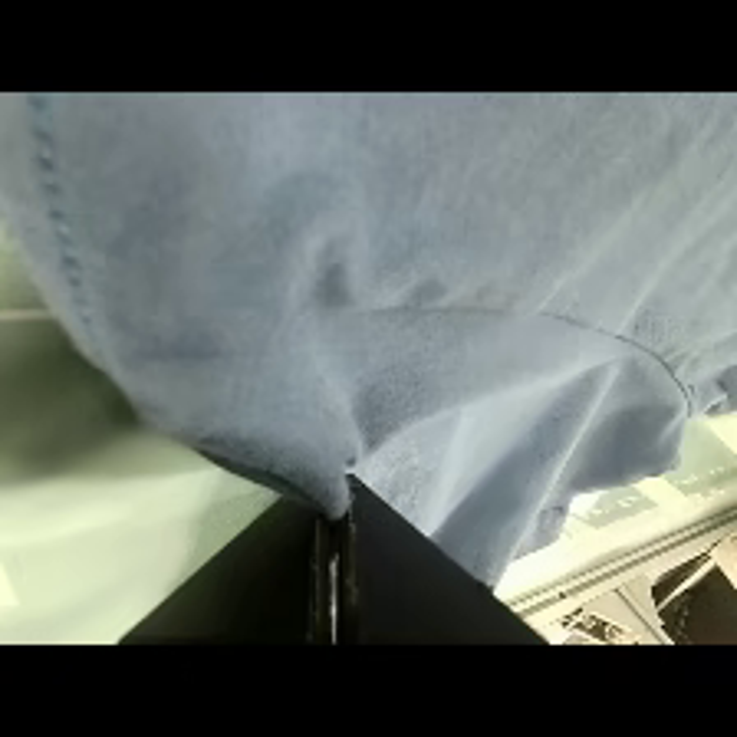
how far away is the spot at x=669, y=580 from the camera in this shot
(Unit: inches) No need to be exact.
About 25 in.

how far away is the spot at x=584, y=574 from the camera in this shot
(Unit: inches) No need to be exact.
About 17 in.

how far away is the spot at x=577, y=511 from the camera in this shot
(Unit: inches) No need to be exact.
About 14 in.

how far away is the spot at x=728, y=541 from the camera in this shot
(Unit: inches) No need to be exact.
About 23 in.

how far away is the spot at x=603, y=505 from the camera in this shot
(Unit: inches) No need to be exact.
About 14 in.

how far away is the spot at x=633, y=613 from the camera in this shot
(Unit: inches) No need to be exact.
About 19 in.

